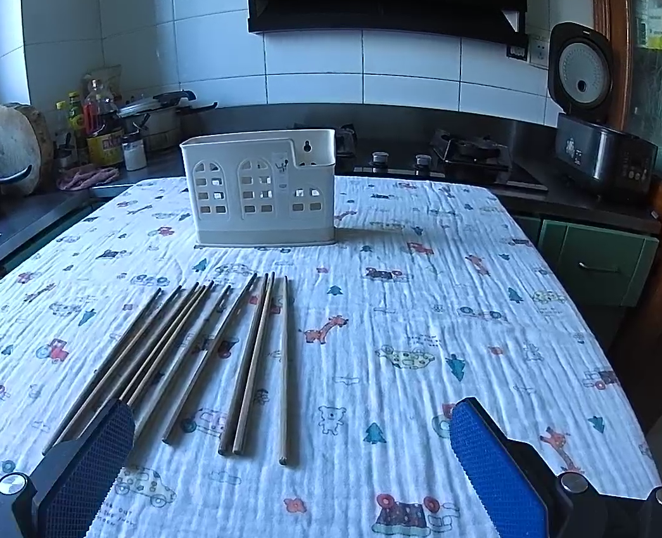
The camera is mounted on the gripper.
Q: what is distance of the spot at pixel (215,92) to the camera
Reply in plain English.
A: Looking through the camera, the spot at pixel (215,92) is about 125.2 centimetres away.
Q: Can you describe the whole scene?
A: A white cloth printed with small animals, vehicles and trees covers a surface in the middle of a kitchen, with loose chopsticks and a pale plastic holder on it. Behind it is a dark counter with a gas stove, bottles, a pot and a cooker with its lid open, against a white tiled wall. Two blue-padded gripper jaws reach in from the bottom corners.
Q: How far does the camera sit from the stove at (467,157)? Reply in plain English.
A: The stove at (467,157) is at a depth of 99.8 centimetres.
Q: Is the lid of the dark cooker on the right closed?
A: No, its lid is standing open.
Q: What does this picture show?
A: It shows a kitchen where a group of chopsticks and a pale plastic holder sit on a patterned cloth, with a gripper's two blue-padded jaws in the foreground.
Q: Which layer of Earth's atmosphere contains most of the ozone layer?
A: Most of the ozone layer is in the stratosphere.
